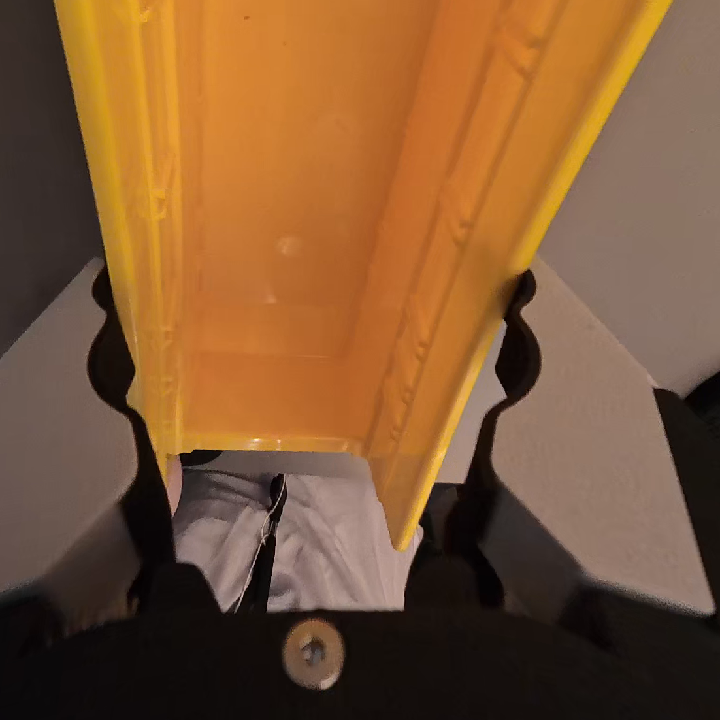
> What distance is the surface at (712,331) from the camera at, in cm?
42.3cm
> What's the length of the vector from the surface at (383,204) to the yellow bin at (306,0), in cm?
8.7cm
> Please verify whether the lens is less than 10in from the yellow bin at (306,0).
Yes
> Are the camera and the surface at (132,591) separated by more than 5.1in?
No
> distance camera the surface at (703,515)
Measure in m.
0.074m
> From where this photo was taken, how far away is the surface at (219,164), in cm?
20.9cm
